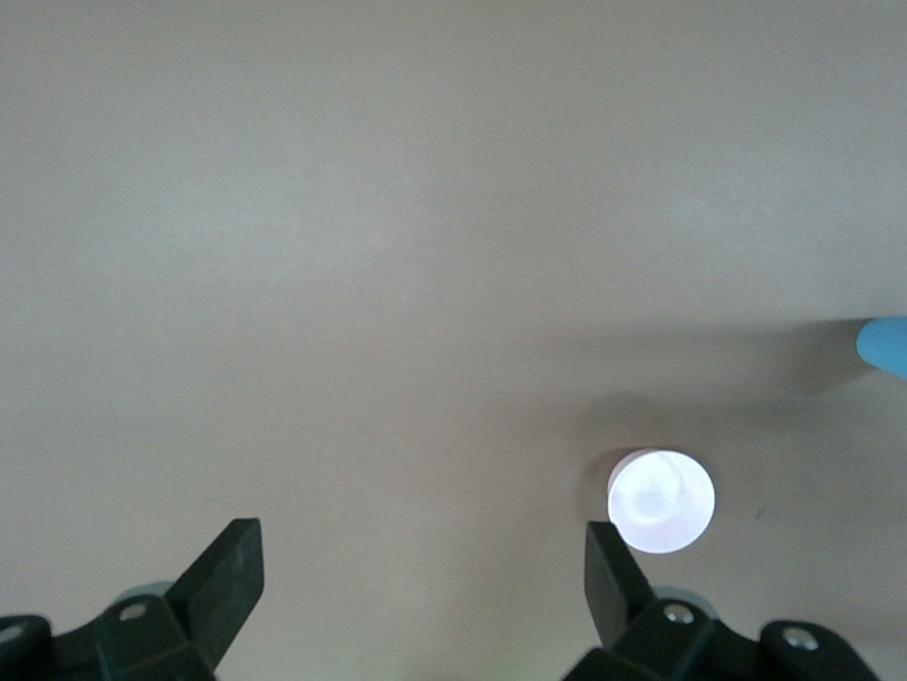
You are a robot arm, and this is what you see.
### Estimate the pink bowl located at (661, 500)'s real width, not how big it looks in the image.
117 mm.

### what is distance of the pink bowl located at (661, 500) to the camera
631 mm.

